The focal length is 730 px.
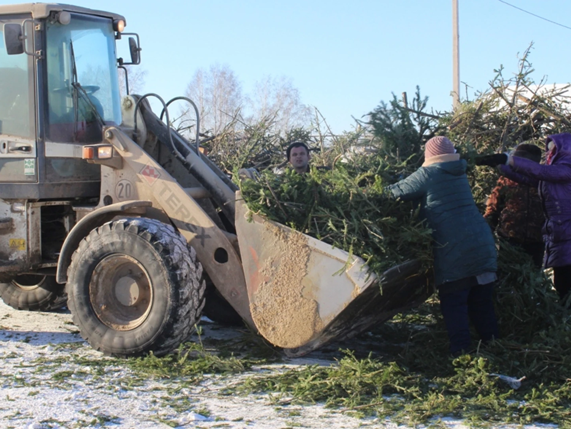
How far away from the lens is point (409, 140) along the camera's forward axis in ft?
20.4

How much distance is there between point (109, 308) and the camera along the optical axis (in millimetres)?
5923

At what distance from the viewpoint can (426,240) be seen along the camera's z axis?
17.3 feet

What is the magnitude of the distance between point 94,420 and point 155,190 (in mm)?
2229

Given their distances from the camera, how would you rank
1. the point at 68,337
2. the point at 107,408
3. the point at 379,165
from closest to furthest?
the point at 107,408 → the point at 379,165 → the point at 68,337

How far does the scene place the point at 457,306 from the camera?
532 cm

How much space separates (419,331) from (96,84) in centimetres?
361

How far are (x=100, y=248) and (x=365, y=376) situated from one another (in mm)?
2326

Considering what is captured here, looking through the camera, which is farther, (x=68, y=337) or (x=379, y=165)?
(x=68, y=337)

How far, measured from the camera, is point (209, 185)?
6458 mm

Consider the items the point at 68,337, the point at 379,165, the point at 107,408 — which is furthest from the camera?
the point at 68,337

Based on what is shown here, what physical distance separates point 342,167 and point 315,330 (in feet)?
4.34

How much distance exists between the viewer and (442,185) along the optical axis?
530cm

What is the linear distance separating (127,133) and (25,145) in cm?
90

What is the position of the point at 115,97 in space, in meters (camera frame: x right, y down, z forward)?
(-1.59, -1.10, 6.83)

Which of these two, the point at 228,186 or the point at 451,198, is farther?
the point at 228,186

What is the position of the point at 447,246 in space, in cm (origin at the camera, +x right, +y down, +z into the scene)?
(115, 23, 522)

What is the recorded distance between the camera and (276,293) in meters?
5.28

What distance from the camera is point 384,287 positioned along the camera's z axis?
514 cm

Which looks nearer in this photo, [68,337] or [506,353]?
[506,353]

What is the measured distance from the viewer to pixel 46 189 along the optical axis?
252 inches

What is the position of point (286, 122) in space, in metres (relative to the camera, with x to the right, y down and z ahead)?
(0.01, -1.35, 10.81)

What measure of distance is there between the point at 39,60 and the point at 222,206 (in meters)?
2.02
